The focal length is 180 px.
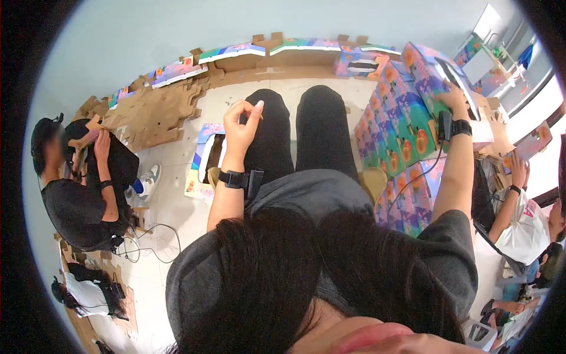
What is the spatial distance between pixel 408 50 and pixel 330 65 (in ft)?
2.842

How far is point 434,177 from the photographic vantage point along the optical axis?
47.5cm

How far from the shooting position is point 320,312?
15.0 centimetres

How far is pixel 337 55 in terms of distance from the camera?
1.049 meters

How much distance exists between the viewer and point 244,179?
384mm

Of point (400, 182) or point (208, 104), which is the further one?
point (208, 104)

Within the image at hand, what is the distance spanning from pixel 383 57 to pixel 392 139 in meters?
0.835

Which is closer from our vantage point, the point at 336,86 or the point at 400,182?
the point at 400,182

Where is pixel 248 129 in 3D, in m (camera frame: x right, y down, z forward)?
(-0.094, -0.087, 0.329)

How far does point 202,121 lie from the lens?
3.544ft

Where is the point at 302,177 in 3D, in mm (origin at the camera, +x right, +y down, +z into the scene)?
(12, 6, 449)

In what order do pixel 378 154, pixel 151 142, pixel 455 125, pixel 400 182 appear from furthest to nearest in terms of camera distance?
pixel 151 142, pixel 378 154, pixel 400 182, pixel 455 125

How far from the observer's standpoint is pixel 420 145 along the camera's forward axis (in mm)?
501

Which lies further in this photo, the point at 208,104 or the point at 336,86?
the point at 336,86

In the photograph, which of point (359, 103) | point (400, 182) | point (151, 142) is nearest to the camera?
point (400, 182)

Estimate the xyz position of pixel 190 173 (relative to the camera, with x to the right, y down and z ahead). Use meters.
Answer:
(-0.509, -0.007, 0.757)

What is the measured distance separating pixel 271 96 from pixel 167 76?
131.0 cm

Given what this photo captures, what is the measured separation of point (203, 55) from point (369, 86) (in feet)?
4.187

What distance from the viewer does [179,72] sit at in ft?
3.404

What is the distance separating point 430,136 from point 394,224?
1.391 ft

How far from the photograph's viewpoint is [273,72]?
123.5cm

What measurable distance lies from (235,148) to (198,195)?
53.6 centimetres

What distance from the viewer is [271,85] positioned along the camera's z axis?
1.208 m
